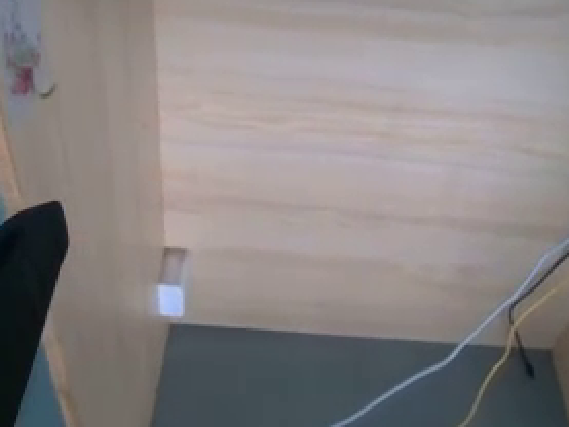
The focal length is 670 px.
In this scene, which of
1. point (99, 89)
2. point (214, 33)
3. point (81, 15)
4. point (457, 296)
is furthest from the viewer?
point (457, 296)

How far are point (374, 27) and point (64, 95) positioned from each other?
46.4cm

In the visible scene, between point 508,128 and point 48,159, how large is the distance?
67.3 cm

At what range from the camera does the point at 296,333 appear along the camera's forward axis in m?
1.233

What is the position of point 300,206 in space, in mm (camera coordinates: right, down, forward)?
(25, -8, 1036)

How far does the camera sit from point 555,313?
1188 millimetres

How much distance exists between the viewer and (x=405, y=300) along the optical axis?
1.184 metres

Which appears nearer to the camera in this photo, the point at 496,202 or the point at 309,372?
the point at 496,202

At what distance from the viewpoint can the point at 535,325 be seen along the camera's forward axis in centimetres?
121.1

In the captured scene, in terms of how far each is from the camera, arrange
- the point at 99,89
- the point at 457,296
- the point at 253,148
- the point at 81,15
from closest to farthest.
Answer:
1. the point at 81,15
2. the point at 99,89
3. the point at 253,148
4. the point at 457,296

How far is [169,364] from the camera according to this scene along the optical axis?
1.162 m

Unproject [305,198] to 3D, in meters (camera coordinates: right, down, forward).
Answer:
(0.031, -0.020, 1.027)

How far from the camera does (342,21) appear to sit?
2.751ft

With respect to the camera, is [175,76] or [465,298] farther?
[465,298]

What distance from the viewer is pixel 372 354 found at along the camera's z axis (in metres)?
1.215

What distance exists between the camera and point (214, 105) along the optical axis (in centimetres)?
91.7

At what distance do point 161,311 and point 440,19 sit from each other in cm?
58.6

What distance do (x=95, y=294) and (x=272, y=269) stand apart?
1.715 feet

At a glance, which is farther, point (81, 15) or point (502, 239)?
point (502, 239)

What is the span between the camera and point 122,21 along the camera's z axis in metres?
0.654

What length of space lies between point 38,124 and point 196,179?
56.9 centimetres

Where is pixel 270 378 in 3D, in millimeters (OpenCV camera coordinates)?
(-24, 285, 1165)

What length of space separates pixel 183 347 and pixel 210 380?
79 mm
